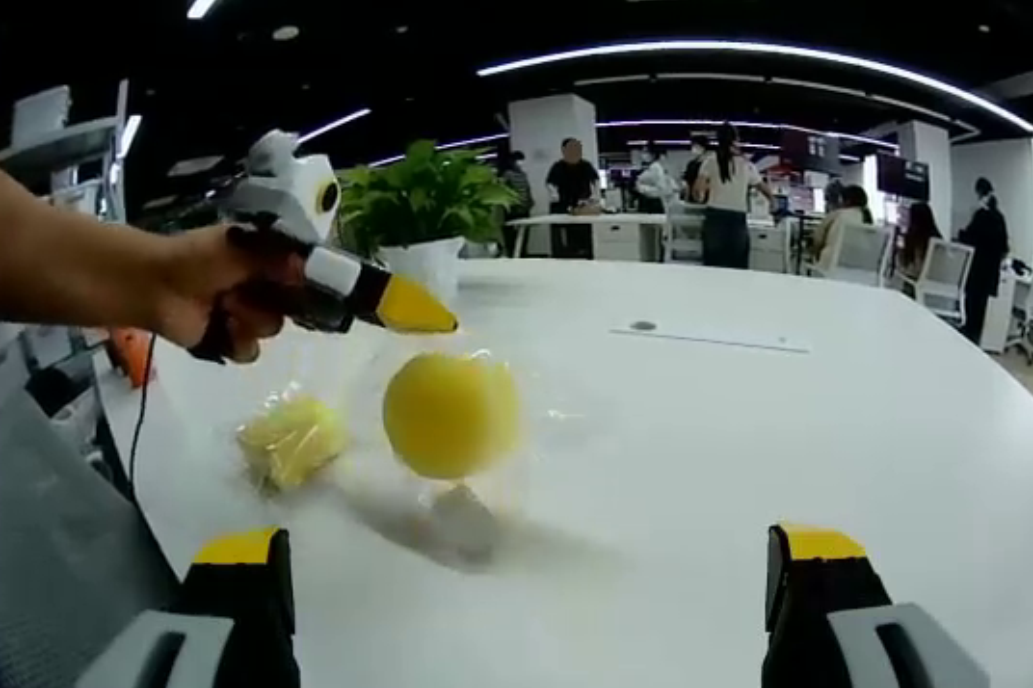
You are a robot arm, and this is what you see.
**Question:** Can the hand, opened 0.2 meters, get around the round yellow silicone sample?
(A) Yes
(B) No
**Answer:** (A)

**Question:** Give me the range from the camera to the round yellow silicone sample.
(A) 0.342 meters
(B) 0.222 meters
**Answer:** (B)

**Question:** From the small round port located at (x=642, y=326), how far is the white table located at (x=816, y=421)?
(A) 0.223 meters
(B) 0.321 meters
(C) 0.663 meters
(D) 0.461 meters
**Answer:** (B)

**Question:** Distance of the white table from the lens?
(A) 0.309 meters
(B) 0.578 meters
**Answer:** (A)

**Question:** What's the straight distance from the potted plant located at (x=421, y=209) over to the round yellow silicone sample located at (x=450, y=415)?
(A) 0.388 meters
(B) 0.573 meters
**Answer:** (B)

